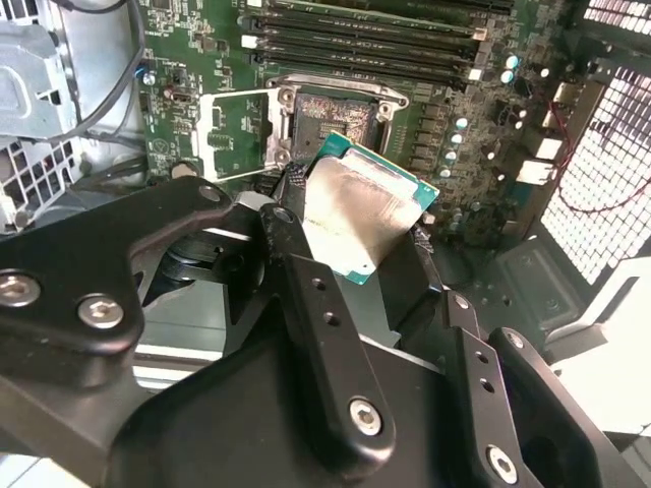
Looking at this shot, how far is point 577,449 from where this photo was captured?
84mm

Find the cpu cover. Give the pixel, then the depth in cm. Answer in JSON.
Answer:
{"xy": [235, 133], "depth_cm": 30.8}

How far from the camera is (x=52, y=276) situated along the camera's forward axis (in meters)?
0.062

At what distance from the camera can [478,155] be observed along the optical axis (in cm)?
31.3

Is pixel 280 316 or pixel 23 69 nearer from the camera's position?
pixel 280 316

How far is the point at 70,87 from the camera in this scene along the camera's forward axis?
0.297 metres

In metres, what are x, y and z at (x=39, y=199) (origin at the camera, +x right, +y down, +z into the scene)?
(-0.206, -0.031, 0.289)

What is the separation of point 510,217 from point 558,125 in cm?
8.0

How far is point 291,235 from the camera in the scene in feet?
0.343

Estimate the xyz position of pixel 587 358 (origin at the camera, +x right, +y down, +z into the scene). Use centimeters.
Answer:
(15.2, 6.7, 22.9)

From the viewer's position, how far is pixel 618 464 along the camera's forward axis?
81 millimetres

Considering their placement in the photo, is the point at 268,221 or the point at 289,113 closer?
the point at 268,221

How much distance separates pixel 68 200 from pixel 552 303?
1.242 feet

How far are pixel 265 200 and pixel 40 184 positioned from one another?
0.817 ft

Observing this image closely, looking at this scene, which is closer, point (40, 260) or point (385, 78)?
point (40, 260)

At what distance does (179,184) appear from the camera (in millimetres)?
99

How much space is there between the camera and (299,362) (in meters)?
0.072

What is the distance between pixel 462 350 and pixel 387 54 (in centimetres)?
23.5
